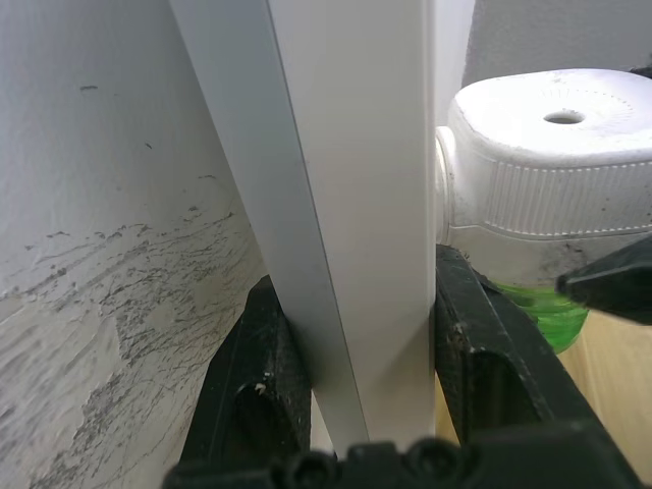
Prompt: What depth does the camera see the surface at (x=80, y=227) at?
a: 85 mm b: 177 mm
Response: a

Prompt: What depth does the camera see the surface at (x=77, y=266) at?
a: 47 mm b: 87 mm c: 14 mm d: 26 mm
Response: b

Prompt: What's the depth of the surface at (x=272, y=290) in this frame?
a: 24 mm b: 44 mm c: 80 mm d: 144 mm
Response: c

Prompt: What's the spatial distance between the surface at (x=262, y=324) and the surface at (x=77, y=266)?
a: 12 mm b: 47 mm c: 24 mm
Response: b

